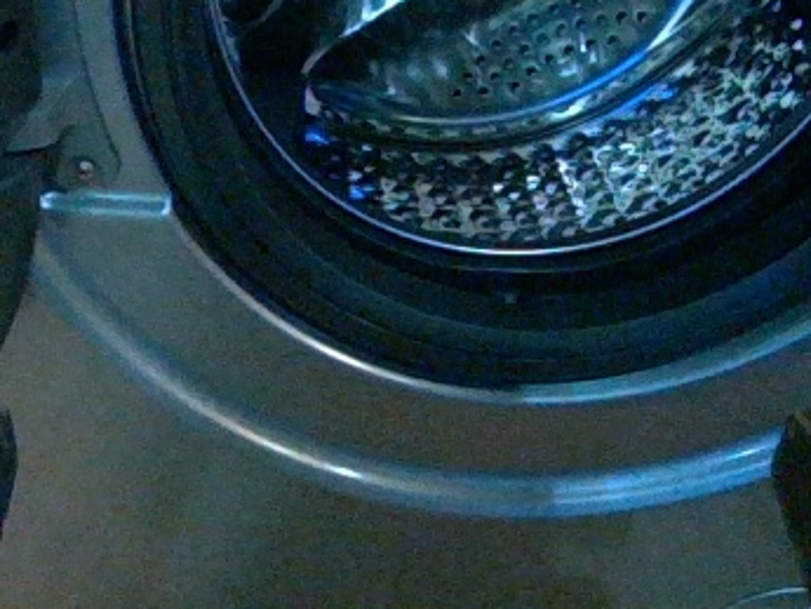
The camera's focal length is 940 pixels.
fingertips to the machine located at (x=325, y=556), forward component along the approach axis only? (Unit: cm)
Around 28.9 centimetres forward.

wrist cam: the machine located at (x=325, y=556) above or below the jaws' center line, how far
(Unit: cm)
The machine located at (x=325, y=556) is 33.5 centimetres down.

